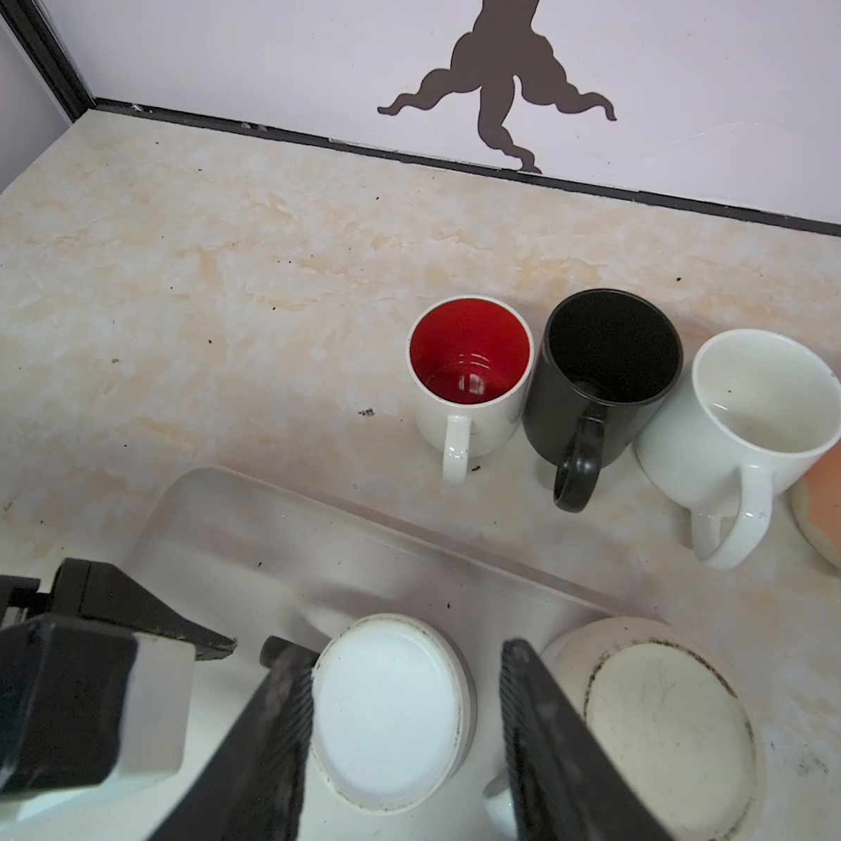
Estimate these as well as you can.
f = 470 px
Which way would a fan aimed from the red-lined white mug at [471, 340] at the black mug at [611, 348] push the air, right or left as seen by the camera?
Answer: right
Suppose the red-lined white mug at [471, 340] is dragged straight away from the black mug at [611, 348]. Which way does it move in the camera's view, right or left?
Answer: left
